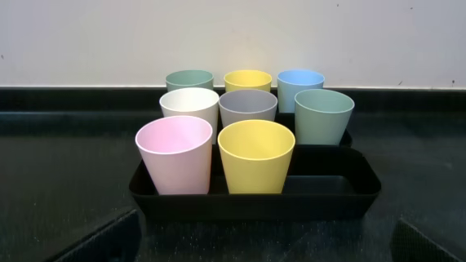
Q: To help someone find the yellow cup located at (256, 142), should I tell them to look left of the pink cup located at (173, 138) in the image?
A: No
Q: Where would you grab the black tray located at (333, 184), its left or right side, to pull it out toward the nearest side edge of the image?
A: Right
